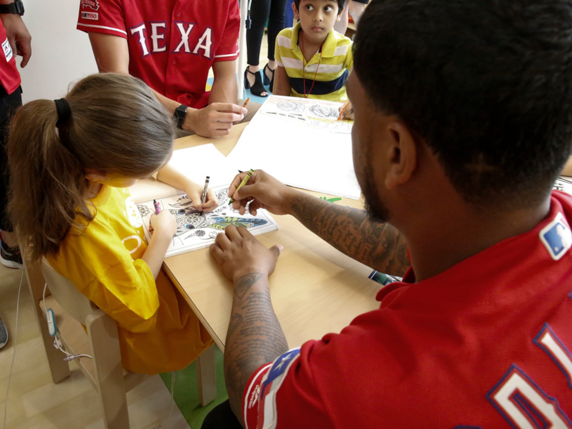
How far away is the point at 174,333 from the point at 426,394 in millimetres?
776

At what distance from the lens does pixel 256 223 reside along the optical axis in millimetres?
1017

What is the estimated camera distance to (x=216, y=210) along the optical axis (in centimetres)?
105

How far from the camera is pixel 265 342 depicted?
2.25ft

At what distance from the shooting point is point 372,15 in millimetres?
493

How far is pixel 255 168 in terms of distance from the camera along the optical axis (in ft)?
4.05

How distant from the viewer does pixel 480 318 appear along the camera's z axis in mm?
436

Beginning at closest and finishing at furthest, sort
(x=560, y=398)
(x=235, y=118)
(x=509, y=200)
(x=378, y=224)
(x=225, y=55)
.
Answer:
(x=560, y=398) < (x=509, y=200) < (x=378, y=224) < (x=235, y=118) < (x=225, y=55)

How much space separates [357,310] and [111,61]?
1296 millimetres

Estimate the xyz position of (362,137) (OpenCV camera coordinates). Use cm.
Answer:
(10, -10, 56)

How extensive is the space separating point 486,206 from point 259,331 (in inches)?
15.8

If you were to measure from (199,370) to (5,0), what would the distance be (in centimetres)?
159

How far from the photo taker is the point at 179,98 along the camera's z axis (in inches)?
68.6

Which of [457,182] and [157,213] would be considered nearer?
[457,182]

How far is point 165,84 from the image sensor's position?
1.71 metres

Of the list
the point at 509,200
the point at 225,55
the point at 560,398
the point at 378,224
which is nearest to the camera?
the point at 560,398

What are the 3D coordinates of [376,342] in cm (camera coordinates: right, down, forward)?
(11, 15, 50)

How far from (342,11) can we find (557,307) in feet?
6.86

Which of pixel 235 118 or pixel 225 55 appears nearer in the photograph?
pixel 235 118

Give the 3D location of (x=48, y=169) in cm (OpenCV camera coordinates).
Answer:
(-46, -9, 81)

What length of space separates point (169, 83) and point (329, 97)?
732 mm

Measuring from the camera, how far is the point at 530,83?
392 mm

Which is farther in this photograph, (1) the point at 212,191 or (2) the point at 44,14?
(2) the point at 44,14
